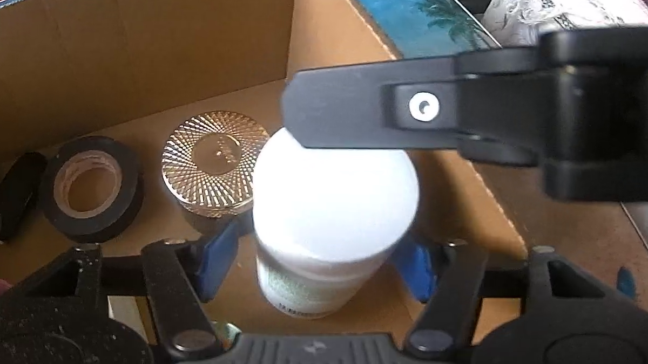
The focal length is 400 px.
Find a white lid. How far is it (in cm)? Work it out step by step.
Position in the image: (335, 207)
Edge pixels: (253, 188), (413, 218)
Size in the image = sqrt((413 - 253)**2 + (218 - 188)**2) = 163 px
Real size ~ 5.0 cm
Depth = focal length * real size / size in the image = 400 * 5.0 / 163 = 12.3 cm
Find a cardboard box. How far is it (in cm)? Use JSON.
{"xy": [125, 52], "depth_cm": 22.3}
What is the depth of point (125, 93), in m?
0.25
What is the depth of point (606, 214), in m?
0.26
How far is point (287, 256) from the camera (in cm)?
11.7
